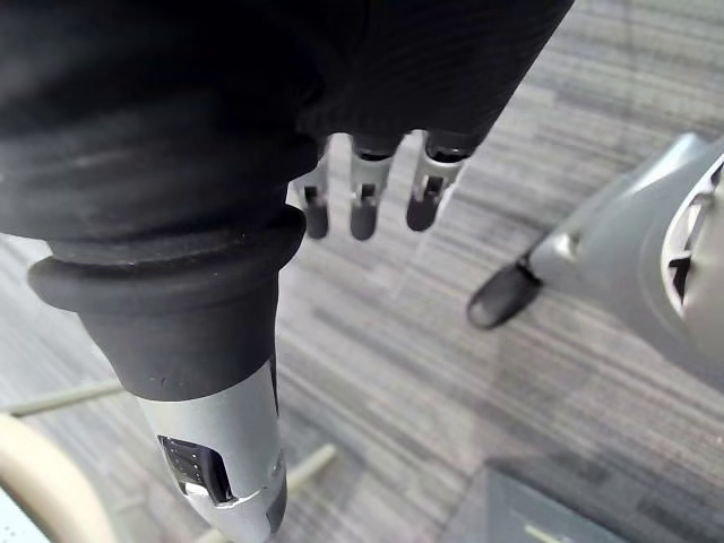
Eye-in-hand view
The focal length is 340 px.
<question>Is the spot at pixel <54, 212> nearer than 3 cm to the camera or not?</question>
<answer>no</answer>
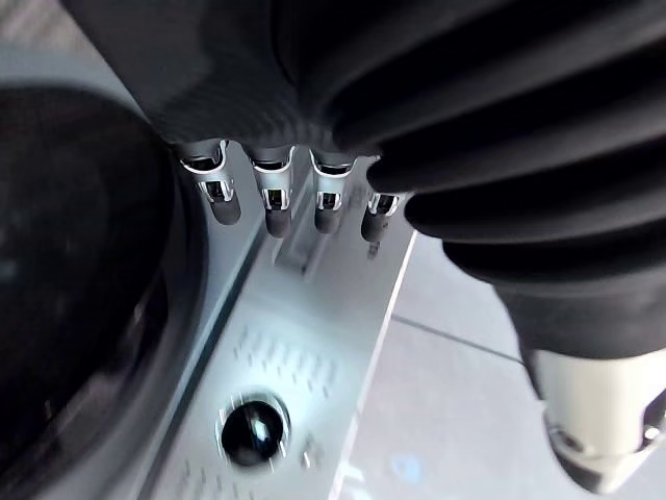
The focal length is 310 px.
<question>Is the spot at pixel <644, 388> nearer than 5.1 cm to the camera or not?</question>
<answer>no</answer>
